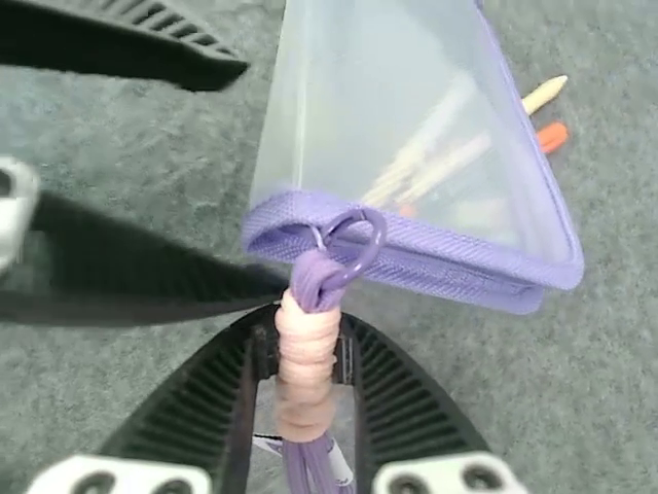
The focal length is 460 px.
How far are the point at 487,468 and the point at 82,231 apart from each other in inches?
3.42

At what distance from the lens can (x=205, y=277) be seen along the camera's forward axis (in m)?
0.11

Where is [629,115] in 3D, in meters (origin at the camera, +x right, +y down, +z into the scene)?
(0.201, -0.091, 0.323)

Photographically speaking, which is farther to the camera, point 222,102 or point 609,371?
point 609,371

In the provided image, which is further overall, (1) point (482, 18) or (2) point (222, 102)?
(1) point (482, 18)

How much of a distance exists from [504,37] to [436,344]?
0.20m

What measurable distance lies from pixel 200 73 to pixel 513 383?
0.825 feet

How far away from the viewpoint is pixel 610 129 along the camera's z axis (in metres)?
0.32

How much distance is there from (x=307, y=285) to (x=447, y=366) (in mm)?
196

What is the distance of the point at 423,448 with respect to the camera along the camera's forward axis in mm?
83

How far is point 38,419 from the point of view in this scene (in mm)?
223

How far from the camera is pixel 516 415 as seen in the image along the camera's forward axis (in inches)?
11.24

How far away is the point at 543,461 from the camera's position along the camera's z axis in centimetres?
28.8

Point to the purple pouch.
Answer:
(391, 122)

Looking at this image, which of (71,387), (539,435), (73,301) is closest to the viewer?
(73,301)

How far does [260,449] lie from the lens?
0.810 feet

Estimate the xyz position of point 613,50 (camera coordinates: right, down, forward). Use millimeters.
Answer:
(191, -137, 323)

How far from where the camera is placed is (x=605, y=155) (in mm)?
315
